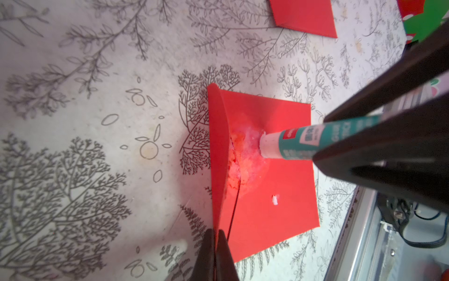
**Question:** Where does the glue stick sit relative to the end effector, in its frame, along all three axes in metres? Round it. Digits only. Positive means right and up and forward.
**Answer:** [0.04, 0.05, 0.02]

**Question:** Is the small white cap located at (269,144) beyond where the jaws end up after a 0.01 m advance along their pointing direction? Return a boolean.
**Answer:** True

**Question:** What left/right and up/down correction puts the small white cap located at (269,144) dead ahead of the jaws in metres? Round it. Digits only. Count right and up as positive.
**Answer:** [0.03, 0.04]

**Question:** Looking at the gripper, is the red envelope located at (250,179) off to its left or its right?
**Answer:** right

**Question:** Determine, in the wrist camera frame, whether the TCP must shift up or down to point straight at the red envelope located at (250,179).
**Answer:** up

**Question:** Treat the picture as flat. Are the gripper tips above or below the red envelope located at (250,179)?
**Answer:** Below

